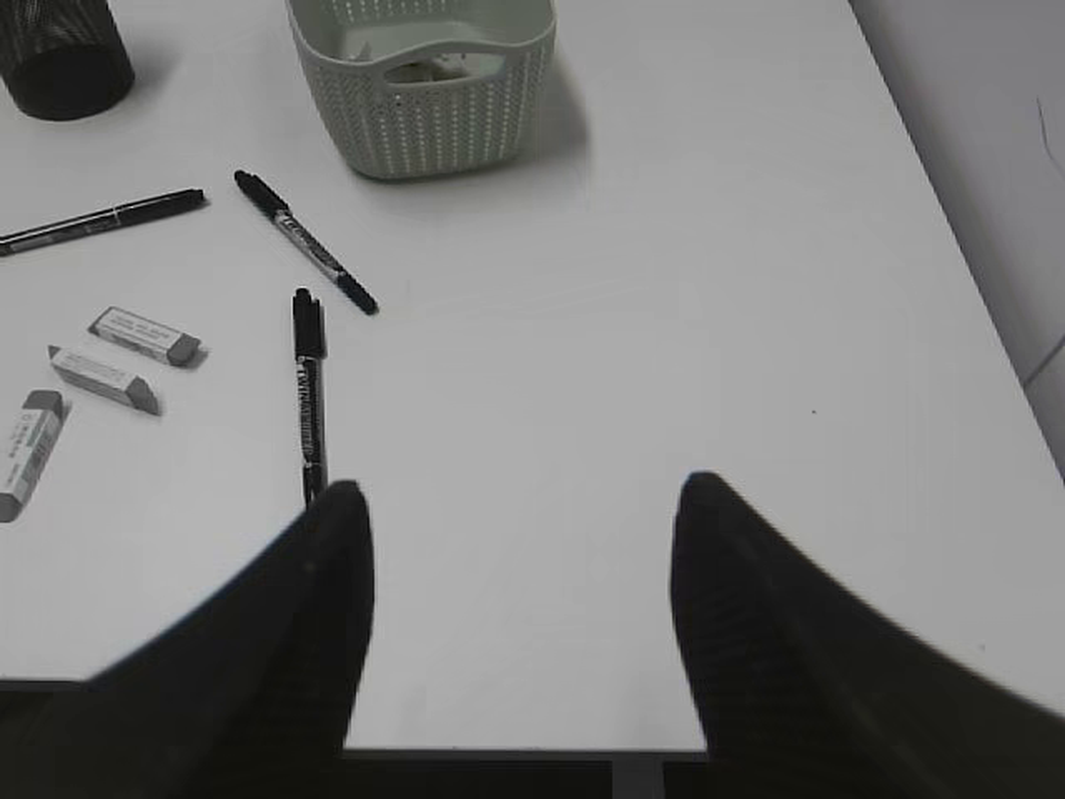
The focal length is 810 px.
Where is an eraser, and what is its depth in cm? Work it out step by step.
Position in the image: (117, 383)
Opposite edges: (51, 360), (157, 400)
Span in pixels = √((157 - 51)² + (400 - 360)²) = 113 px
True span ≈ 5.5 cm
Depth = focal length · true span / span in pixels = 810 · 5.5 / 113 = 39.4 cm
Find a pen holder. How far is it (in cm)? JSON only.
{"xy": [64, 62], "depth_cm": 52.0}
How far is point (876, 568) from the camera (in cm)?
37.0
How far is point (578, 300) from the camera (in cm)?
46.1
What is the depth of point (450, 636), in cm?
34.4
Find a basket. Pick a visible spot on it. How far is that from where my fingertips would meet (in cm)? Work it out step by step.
Where the fingertips would meet: at (527, 539), depth ≈ 12.1 cm
Basket: at (423, 84), depth ≈ 45.3 cm
Forward = object depth - fingertip depth = 45.3 - 12.1 = 33.2 cm
Right of the fingertips ≈ -6.1 cm
Down from the fingertips ≈ -18.2 cm
Straight-line distance = √(forward² + right² + down²) = √(33.2² + (-6.1)² + (-18.2)²) = 38.3 cm
